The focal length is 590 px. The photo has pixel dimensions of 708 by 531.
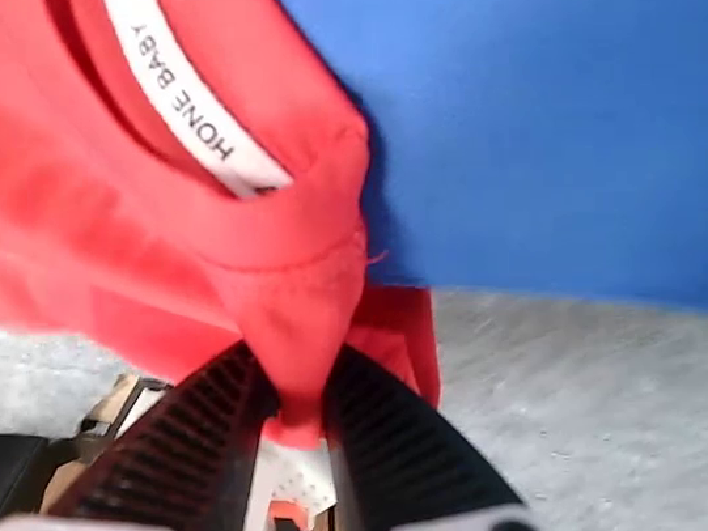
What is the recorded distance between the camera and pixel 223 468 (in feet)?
0.298

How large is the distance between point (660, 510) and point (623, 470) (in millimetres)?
36

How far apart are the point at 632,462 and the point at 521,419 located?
49 mm

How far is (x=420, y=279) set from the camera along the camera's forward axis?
12.7 cm

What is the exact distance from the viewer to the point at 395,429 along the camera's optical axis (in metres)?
0.100

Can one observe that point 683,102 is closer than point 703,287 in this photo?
Yes

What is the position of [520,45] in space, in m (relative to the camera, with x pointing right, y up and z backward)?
(0.026, 0.034, -0.093)

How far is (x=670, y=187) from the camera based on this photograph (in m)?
0.104

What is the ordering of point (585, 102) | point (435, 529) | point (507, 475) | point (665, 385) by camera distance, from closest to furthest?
point (435, 529) → point (585, 102) → point (665, 385) → point (507, 475)

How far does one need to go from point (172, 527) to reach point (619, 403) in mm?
175

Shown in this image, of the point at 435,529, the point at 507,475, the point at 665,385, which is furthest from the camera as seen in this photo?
the point at 507,475

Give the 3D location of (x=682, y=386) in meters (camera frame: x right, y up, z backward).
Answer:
(0.107, -0.040, -0.199)

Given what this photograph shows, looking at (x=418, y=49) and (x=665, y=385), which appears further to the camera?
(x=665, y=385)

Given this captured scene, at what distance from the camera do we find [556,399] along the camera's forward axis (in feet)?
0.700

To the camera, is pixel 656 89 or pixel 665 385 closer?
pixel 656 89

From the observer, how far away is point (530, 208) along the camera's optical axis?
0.366 feet

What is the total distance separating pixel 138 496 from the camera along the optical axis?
83mm

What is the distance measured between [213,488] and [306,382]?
0.036m

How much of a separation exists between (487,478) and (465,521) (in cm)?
1.1

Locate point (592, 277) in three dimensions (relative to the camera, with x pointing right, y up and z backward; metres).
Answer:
(0.047, -0.002, -0.119)

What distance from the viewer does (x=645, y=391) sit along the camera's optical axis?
0.203 metres

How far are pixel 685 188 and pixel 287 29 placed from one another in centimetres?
7.2

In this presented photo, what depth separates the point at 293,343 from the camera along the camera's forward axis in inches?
4.53
